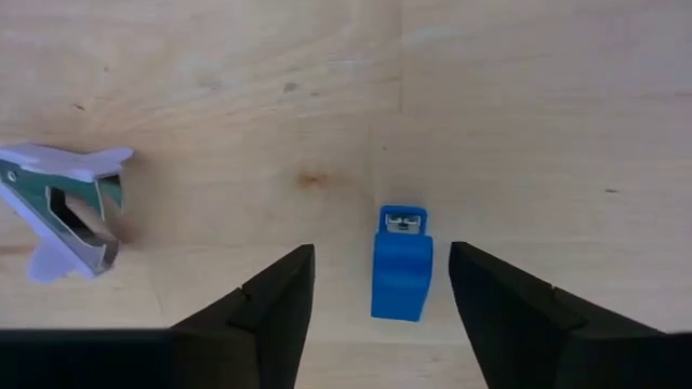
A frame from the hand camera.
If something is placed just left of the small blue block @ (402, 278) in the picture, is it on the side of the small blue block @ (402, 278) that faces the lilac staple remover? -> yes
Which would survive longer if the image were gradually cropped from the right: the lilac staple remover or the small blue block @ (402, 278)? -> the lilac staple remover
